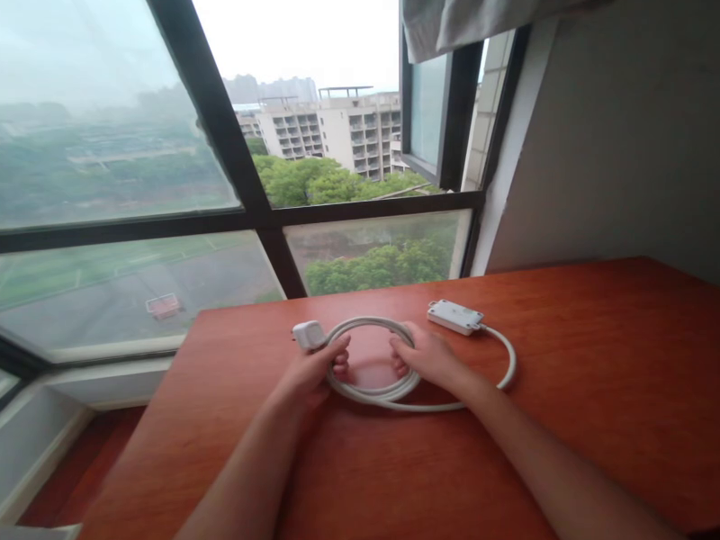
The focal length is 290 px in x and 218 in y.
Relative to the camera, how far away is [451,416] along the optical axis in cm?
35.7

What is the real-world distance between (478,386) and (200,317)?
51.6cm

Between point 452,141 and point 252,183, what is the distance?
17.59 inches

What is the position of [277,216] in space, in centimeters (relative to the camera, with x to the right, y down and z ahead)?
(-18.4, -15.9, 63.9)

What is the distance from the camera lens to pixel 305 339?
0.378 metres

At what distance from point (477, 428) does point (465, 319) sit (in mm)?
200

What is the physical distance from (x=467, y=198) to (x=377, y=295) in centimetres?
38.0

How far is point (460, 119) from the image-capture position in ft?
1.962

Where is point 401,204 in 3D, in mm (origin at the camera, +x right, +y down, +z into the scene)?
(95, -201, 662)

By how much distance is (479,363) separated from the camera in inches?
16.35

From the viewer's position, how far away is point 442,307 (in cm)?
50.3

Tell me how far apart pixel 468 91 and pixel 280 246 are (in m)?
0.594

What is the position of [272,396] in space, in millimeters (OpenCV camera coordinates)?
(-99, 190, 324)

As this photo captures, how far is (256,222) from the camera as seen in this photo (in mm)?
645

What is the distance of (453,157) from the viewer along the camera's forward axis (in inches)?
25.70

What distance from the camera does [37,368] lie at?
1.081 metres

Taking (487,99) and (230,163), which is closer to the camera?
(230,163)

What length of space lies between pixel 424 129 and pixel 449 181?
0.319 m

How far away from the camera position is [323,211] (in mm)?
647
